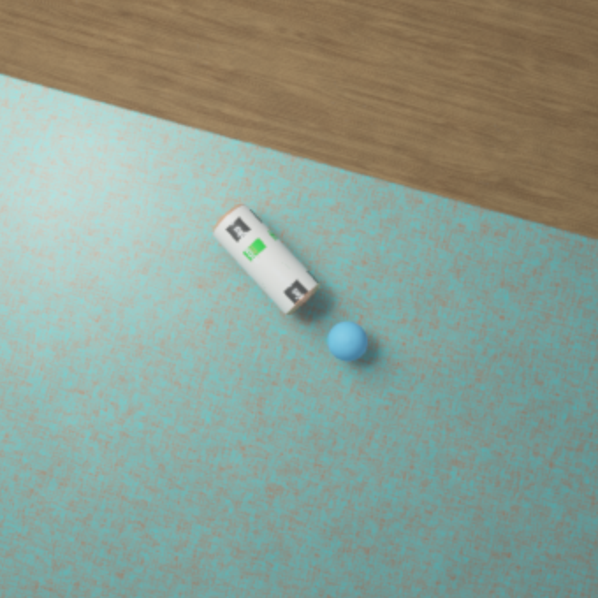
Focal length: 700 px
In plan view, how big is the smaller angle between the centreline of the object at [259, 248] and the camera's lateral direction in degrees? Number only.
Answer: 47
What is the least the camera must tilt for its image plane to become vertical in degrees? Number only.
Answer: 86
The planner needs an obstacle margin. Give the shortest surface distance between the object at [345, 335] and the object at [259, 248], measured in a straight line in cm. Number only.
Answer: 4.3
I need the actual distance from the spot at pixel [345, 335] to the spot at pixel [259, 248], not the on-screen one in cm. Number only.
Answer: 13.6
